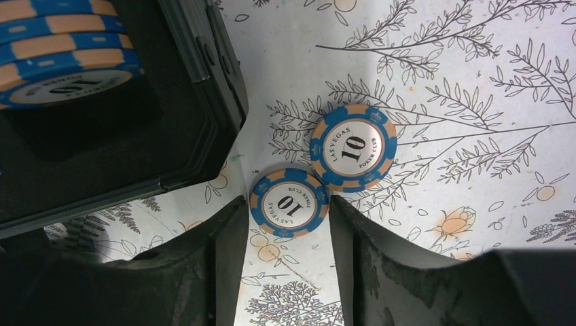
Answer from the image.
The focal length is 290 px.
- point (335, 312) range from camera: 19 cm
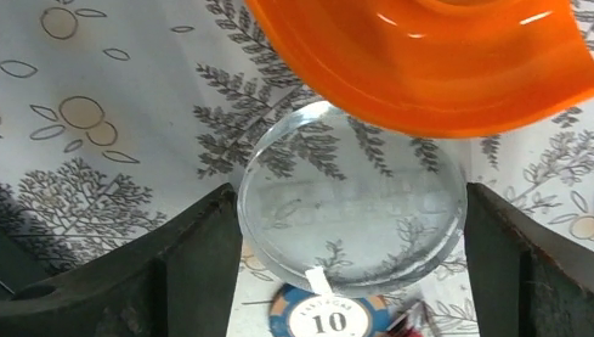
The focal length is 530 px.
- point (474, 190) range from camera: 13 cm
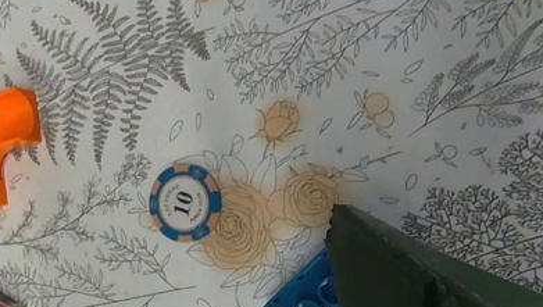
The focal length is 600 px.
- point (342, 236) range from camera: 14 cm
